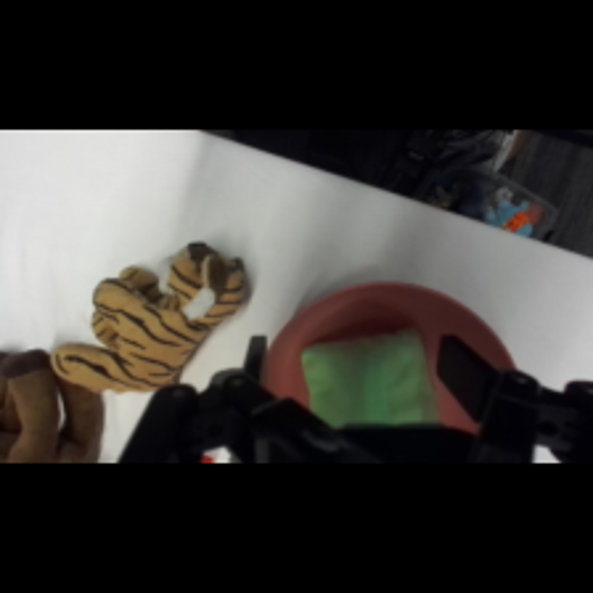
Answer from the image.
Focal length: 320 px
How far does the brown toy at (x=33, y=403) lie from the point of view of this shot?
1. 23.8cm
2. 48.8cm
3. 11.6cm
1
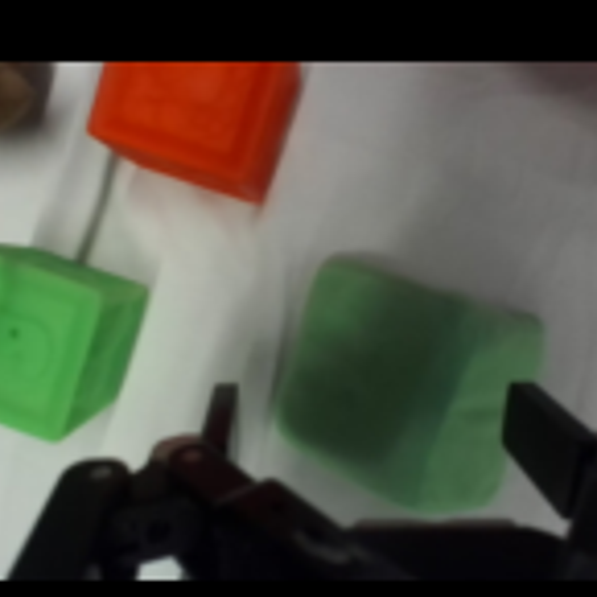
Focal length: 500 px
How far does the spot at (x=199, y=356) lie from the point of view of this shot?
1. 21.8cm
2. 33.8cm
1
